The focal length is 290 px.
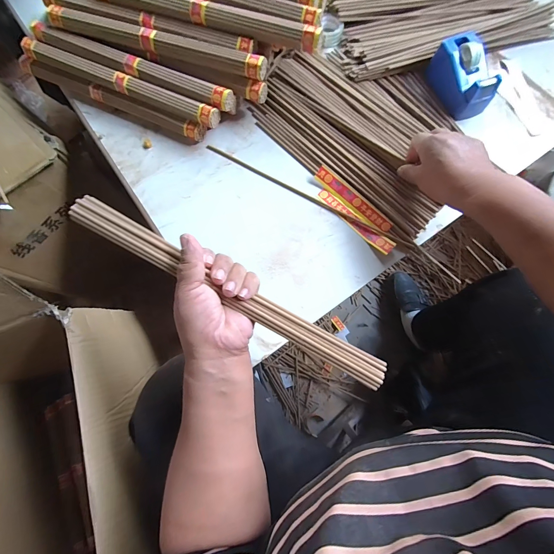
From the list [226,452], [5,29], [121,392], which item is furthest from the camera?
[5,29]

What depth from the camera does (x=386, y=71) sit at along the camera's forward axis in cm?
44.1

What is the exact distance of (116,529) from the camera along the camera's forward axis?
0.34 meters

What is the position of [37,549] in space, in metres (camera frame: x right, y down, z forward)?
(-0.443, 0.505, 0.544)

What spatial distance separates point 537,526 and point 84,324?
474 millimetres

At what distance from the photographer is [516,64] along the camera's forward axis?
1.471 ft

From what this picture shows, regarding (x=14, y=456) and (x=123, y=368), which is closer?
(x=123, y=368)

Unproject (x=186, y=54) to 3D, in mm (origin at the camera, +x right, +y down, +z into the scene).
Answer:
(-123, -303, 400)

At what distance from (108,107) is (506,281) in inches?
24.37

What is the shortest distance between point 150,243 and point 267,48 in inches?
13.34

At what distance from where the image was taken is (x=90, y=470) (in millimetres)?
341

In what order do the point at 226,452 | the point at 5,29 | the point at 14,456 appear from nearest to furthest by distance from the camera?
the point at 226,452, the point at 14,456, the point at 5,29

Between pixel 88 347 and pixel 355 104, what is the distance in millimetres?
503

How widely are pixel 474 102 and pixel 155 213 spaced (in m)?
0.46

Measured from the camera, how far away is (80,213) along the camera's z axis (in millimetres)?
268

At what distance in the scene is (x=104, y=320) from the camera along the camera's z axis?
433 millimetres

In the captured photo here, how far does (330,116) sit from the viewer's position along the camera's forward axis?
1.403 feet

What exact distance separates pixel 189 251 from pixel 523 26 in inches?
24.34

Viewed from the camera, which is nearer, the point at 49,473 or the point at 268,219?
the point at 268,219

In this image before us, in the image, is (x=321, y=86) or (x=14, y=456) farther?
(x=14, y=456)

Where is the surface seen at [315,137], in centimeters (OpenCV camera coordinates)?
(5.5, -20.1, 42.4)

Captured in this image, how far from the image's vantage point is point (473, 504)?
0.18m

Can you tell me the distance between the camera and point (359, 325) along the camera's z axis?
2.574 ft
